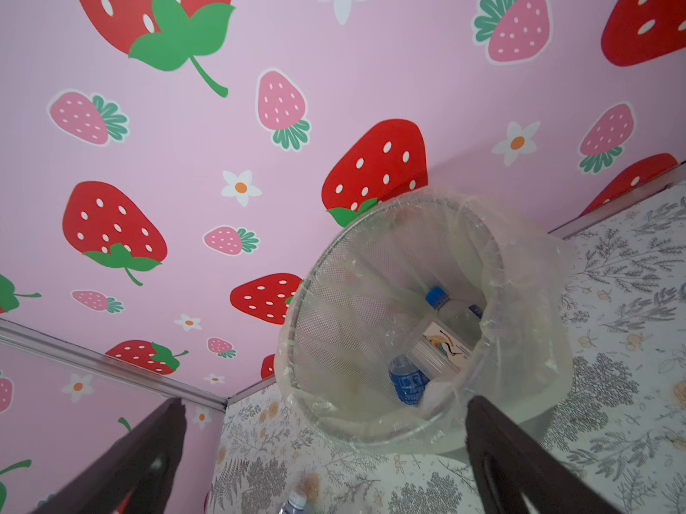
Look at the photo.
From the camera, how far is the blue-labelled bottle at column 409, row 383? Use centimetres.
45.3 cm
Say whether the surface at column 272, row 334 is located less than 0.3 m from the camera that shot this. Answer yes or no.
No
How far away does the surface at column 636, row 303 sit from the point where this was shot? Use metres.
0.404 m
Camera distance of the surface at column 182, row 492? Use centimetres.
74.4 cm
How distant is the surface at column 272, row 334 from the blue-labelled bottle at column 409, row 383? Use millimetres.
389 mm
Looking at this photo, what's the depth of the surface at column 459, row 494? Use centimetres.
42.0 cm
